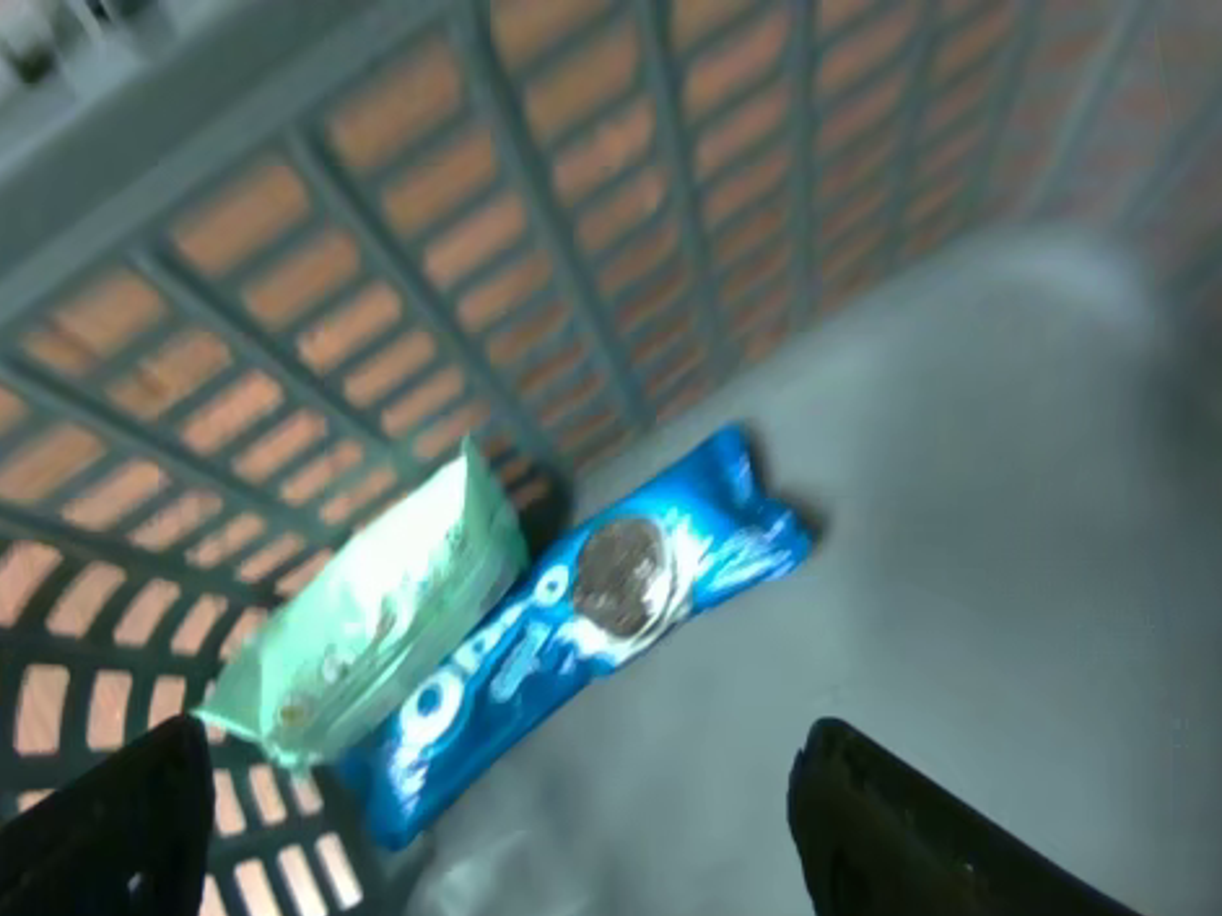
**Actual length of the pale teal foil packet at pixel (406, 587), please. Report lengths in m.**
0.112m

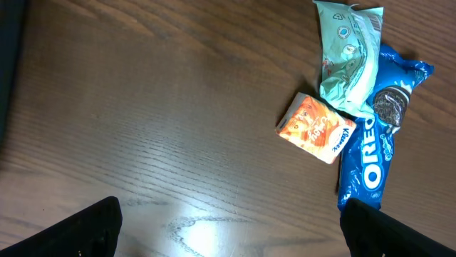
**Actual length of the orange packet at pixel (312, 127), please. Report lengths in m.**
0.073m

